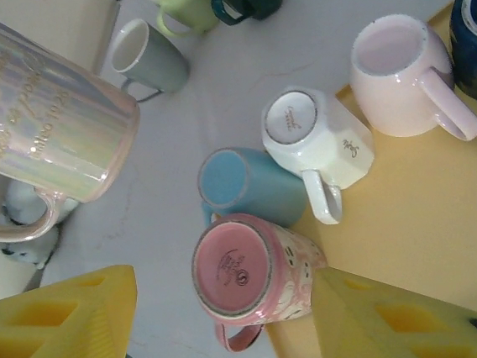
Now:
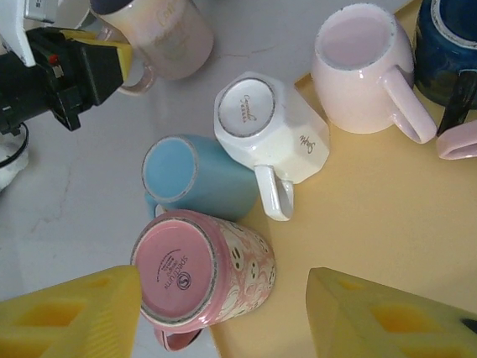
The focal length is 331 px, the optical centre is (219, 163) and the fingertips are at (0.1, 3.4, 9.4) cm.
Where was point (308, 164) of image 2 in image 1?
[354, 168]
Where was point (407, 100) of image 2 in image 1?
[447, 99]
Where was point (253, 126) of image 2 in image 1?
[298, 133]
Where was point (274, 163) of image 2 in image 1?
[320, 167]
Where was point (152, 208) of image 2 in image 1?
[208, 216]
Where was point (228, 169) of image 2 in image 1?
[276, 176]
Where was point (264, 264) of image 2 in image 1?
[316, 265]
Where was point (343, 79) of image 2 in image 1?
[380, 84]
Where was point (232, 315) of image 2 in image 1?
[288, 314]
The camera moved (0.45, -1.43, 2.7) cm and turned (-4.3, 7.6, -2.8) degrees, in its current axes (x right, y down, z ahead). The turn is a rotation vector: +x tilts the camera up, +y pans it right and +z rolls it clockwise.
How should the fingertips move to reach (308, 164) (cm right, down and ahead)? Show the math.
In image 1: (354, 168)
Lens distortion: small
Without the rotation = (354, 168) rotated by (4.3, -7.6, 2.8) degrees = (305, 149)
Parallax in y = 149 - 164 = -15 px
Pixels from centre = 149 - 163 = -14 px
Depth = (focal length * move down - pixels from centre * move ahead) / parallax = (331 * (-1.43) - (-14) * 2.7) / (-15) = (-473.33 - (-37.8)) / (-15) = -435.53 / (-15) = 29.0 cm
Right of the camera = (x - centre x) * depth / focal length = (308 - 219) * 29.0 / 331 = 7.8 cm
Down from the camera = (y - centre y) * depth / focal length = (164 - 163) * 29.0 / 331 = 0.1 cm
Offset = (right, down, depth) - fingertips = (7.8, 0.1, 29.0) - (0.1, 3.4, 9.4) = (7.7, -3.3, 19.6) cm
Would the fingertips close on that exact spot? no
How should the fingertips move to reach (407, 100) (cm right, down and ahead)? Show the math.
In image 1: (447, 99)
Lens distortion: small
Without the rotation = (447, 99) rotated by (4.3, -7.6, 2.8) degrees = (393, 88)
Parallax in x = 393 - 407 = -14 px
Pixels from centre = 393 - 219 = 174 px
Depth = (focal length * move right - pixels from centre * move ahead) / parallax = (331 * 0.45 - 174 * 2.7) / (-14) = (148.95 - 469.8) / (-14) = -320.85 / (-14) = 22.9 cm
Right of the camera ≈ 13.2 cm
Down from the camera ≈ -4.4 cm
Offset = (right, down, depth) - fingertips = (13.2, -4.4, 22.9) - (0.1, 3.4, 9.4) = (13.1, -7.8, 13.5) cm
Would the fingertips close on that exact spot? no
